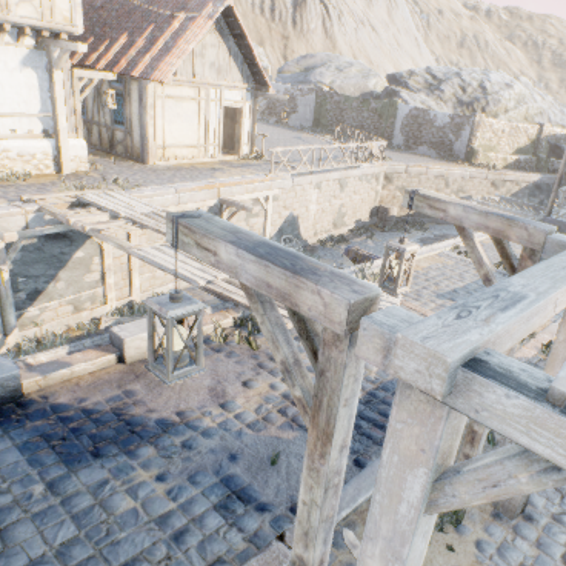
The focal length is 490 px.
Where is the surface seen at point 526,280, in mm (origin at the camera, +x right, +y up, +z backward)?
(1389, 13, -2630)

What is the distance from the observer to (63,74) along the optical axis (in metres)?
16.3

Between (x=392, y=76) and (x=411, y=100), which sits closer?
(x=411, y=100)

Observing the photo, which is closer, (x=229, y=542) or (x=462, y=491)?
(x=462, y=491)

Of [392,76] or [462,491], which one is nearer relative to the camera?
[462,491]

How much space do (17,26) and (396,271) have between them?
47.4ft

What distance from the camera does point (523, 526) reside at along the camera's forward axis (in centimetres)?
469

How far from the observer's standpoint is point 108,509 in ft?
15.5

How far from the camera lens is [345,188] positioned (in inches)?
969

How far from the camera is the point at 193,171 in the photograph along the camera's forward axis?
19.5 meters

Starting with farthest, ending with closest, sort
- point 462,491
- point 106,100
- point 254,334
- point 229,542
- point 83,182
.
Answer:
point 106,100, point 83,182, point 254,334, point 229,542, point 462,491

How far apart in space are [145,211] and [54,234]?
2.39 metres

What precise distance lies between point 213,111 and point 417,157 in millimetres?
16293

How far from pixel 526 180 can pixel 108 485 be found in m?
32.6

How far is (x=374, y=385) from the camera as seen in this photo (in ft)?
22.8

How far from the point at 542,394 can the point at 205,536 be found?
12.4 ft

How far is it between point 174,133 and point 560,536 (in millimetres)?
18775

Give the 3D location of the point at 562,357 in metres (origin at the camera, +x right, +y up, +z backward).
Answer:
(2.52, -0.67, -4.10)

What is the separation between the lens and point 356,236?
25.6m

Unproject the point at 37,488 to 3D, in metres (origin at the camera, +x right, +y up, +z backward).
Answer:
(-2.29, -1.97, -4.95)

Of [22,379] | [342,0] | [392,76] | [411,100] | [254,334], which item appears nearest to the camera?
[22,379]

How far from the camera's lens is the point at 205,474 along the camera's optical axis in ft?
17.1

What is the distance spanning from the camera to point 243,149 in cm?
2333
